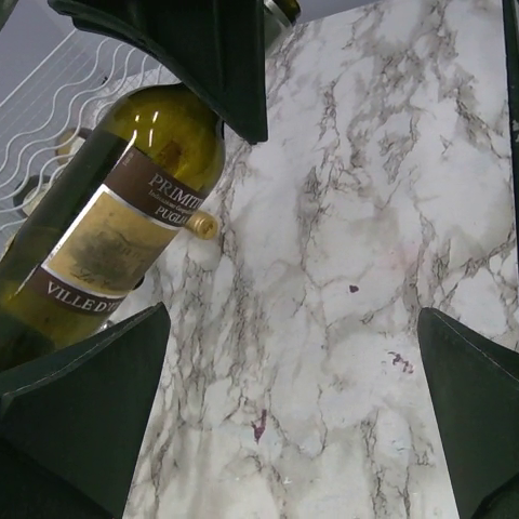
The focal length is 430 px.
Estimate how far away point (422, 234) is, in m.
0.394
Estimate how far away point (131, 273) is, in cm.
25.5
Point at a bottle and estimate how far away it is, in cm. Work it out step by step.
Position in the image: (148, 164)
Edge pixels: (41, 202), (139, 279)
Span in the image = √((139 − 41)² + (279 − 202)²) = 125 px
Real span ≈ 7.0 cm
Distance from the camera = focal length × real span / span in the image = 430 × 7.0 / 125 = 24.1 cm
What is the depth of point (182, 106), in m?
0.237
